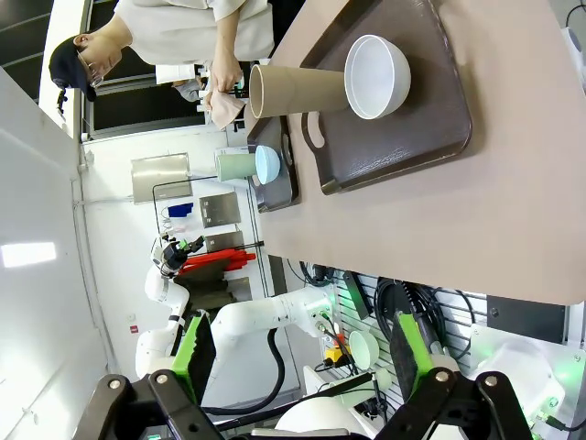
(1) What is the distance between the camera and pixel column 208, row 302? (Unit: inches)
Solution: About 161.1 in from the camera.
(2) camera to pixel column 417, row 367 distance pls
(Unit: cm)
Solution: Estimated at 9.8 cm.
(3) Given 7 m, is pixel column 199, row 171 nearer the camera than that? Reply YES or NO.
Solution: YES
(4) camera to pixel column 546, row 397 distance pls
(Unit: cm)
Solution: It's roughly 33.5 cm from the lens.
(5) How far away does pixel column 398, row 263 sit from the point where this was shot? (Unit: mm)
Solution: Roughly 506 mm from the viewpoint.
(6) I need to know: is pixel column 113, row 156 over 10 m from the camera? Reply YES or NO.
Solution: NO
